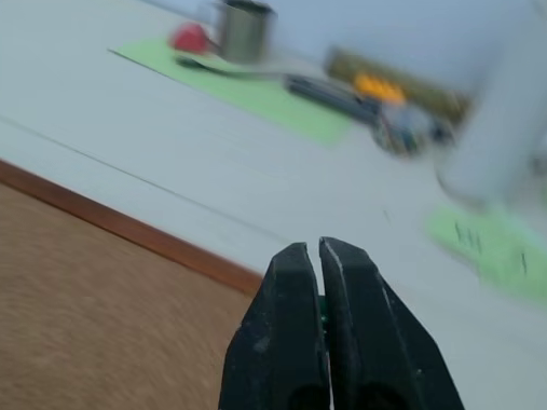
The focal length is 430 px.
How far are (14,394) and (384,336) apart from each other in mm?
182

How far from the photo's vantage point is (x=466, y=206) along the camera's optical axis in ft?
1.350

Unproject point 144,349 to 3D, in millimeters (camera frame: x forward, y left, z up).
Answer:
(210, 65, -72)

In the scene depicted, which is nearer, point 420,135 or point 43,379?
point 43,379

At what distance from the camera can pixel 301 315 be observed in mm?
67

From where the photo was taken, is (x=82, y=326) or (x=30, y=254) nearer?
(x=82, y=326)

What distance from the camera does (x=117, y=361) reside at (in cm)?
20.2

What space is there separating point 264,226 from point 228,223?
0.028 metres

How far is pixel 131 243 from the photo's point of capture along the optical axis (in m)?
0.262

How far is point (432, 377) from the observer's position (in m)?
0.061

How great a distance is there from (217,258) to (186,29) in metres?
0.404

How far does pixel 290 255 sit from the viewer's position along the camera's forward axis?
8.5 cm

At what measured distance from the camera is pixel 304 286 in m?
0.072

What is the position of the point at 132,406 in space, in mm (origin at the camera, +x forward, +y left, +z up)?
(187, 63, -90)

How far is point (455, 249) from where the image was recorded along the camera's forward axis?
35.8 cm

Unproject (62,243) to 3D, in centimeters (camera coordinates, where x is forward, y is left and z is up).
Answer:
(25.0, 12.5, -2.3)

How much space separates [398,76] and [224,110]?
272mm

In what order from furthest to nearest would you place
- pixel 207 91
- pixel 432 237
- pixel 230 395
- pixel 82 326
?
1. pixel 207 91
2. pixel 432 237
3. pixel 82 326
4. pixel 230 395

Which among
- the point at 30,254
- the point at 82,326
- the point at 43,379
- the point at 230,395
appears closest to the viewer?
the point at 230,395

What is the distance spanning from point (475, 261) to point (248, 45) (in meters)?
0.398

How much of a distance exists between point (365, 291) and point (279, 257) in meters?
0.019

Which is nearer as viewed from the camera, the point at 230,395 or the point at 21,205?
the point at 230,395

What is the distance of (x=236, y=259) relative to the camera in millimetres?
287
